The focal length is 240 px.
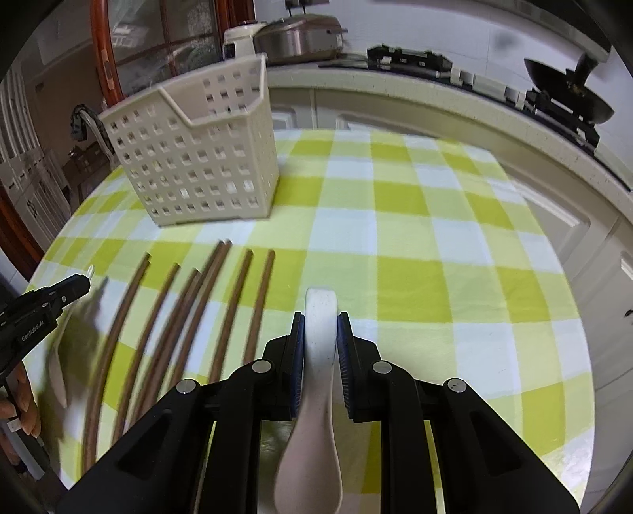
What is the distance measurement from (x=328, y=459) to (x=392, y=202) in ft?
0.747

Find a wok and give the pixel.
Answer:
[565, 95]

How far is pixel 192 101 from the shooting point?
192 mm

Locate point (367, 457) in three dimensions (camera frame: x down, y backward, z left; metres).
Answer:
(0.110, -0.102, -0.028)

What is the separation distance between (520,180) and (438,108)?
0.205m

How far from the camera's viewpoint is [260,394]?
70 mm

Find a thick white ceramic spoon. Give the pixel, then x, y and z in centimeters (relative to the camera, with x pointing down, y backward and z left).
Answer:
(321,302), at (2.1, -12.6, -0.2)

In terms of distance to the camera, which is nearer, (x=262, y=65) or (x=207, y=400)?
(x=207, y=400)

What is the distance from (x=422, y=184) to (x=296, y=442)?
0.278 m

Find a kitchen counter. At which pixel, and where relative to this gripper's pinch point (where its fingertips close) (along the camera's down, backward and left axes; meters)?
(436,91), offset (-0.328, -0.179, -0.201)

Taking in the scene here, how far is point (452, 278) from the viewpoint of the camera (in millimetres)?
176

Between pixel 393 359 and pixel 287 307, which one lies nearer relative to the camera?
pixel 393 359

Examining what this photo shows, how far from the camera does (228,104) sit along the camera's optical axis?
0.201 m

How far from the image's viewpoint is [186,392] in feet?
0.202

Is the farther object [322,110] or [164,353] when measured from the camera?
[322,110]

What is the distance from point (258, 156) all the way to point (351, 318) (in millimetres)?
146

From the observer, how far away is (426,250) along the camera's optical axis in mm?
196

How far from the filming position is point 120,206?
28.5cm

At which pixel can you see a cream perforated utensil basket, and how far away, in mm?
[198,159], 174 mm

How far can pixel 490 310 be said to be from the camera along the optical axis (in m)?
0.154

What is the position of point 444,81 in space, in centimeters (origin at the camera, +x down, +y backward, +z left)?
(-37.9, -35.7, -26.5)
